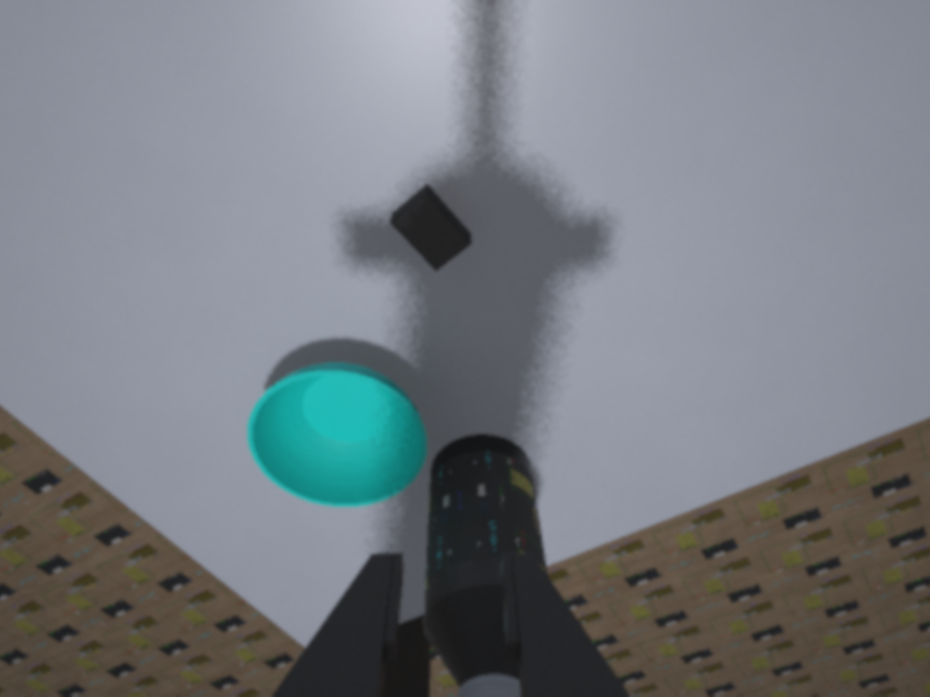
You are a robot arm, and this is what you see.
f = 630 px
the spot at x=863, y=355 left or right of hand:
Right.
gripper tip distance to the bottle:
7 inches.
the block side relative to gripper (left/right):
Left.
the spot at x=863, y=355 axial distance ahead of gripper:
8 inches.
